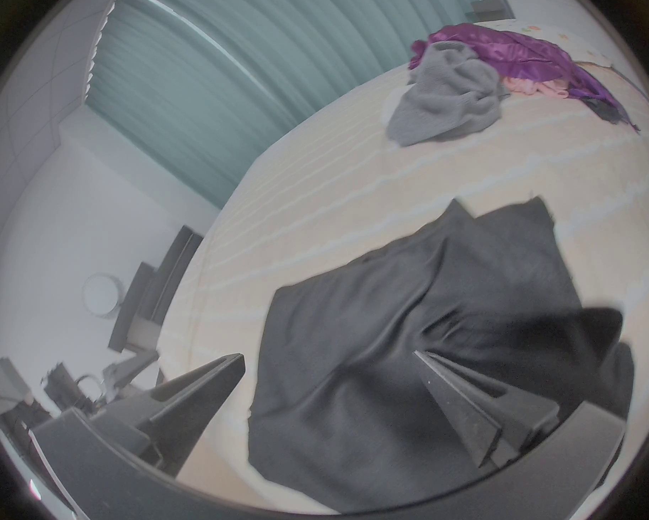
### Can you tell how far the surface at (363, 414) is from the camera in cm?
10.1 centimetres

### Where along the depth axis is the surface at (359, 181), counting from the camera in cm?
26.8 centimetres

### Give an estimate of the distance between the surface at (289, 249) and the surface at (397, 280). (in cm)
18.8 centimetres

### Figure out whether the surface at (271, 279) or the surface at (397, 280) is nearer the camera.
the surface at (397, 280)

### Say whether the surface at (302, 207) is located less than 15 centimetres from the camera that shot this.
no

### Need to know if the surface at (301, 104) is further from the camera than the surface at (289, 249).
yes

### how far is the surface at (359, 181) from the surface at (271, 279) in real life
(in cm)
20.3 centimetres

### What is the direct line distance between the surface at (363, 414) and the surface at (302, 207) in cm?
32.0 centimetres

